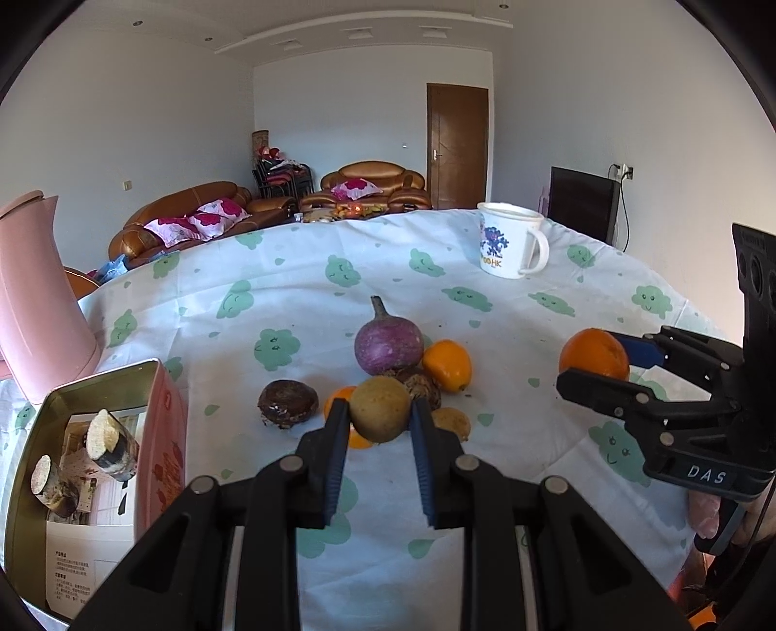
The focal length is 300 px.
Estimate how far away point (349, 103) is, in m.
3.258
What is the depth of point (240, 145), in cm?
325.0
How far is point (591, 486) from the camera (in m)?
0.133
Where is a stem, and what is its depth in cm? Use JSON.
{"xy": [381, 314], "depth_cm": 22.5}
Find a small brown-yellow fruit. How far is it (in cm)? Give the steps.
Pixel: (381, 402)
Endpoints: (380, 375), (380, 442)
Size in pixels = 442 - 375 = 67 px
True size ≈ 2.7 cm
Distance = focal length × true size / size in pixels = 300 × 2.7 / 67 = 12.1 cm
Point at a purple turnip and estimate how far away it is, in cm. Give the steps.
Pixel: (389, 342)
Endpoints: (360, 330), (422, 354)
Size in pixels = √((422 - 360)² + (354 - 330)²) = 66 px
True size ≈ 4.8 cm
Distance = focal length × true size / size in pixels = 300 × 4.8 / 66 = 21.8 cm
